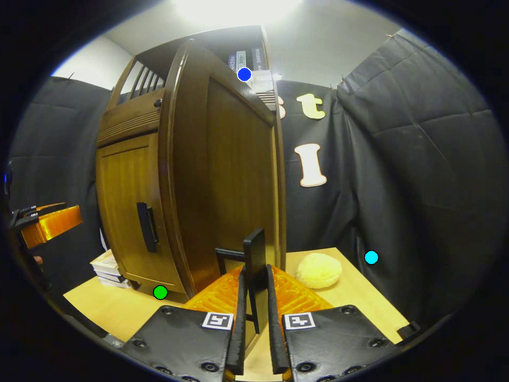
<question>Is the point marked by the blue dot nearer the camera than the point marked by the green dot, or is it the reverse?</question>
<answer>I'd say the point marked by the blue dot.</answer>
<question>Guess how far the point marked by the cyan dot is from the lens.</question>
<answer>Its depth is about 75.2 cm.</answer>
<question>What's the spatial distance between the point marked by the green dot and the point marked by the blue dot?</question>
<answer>Roughly 79.6 cm.</answer>
